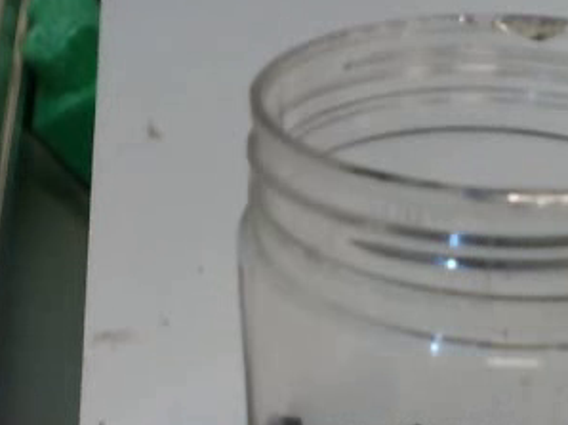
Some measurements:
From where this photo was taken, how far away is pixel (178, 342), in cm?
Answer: 48.1 centimeters
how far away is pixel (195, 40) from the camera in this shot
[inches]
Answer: 24.7 inches
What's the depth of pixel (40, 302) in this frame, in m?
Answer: 0.888 meters
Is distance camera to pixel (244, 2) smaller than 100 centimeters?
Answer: yes
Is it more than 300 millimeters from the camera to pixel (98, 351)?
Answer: yes
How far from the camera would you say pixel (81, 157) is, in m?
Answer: 0.870 meters
